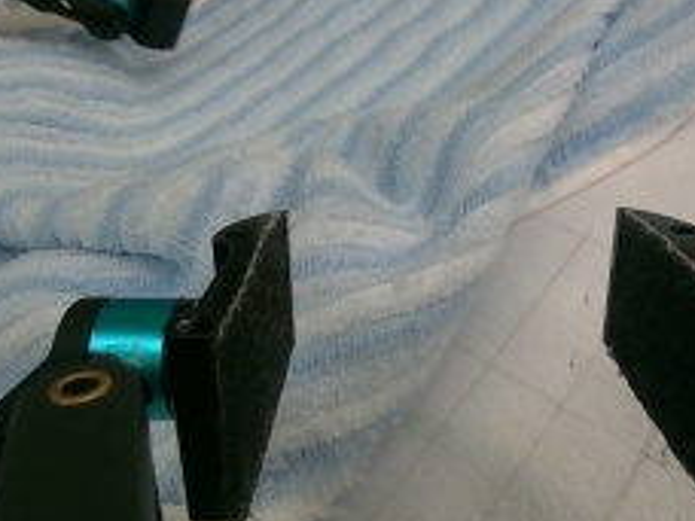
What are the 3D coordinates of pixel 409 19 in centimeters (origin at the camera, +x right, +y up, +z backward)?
(2.6, 9.9, -26.8)

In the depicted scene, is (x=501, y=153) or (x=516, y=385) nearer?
(x=516, y=385)

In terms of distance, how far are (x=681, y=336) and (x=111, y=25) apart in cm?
22.7

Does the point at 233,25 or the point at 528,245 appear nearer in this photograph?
the point at 528,245

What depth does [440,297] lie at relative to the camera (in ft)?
0.55

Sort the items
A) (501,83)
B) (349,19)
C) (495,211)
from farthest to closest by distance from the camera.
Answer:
(349,19) → (501,83) → (495,211)

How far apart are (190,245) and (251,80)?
0.292 feet

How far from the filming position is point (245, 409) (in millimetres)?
77

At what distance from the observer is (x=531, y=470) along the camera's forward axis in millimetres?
142

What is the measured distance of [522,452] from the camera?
14.5 centimetres

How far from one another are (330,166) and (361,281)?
0.161 feet

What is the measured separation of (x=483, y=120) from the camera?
0.643 ft

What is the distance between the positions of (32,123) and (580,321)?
19.8 centimetres

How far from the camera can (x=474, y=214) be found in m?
0.18

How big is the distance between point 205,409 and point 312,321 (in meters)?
0.10

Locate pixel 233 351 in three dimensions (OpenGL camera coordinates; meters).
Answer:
(-0.012, -0.010, -0.074)

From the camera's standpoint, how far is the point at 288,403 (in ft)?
0.53

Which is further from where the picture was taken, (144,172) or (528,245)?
(144,172)

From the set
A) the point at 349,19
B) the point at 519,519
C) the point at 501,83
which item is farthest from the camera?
the point at 349,19

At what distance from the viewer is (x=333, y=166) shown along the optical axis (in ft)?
0.68

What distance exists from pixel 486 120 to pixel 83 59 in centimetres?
16.3

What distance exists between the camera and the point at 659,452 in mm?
139

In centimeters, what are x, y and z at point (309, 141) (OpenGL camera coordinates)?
(-1.2, 4.0, -22.1)
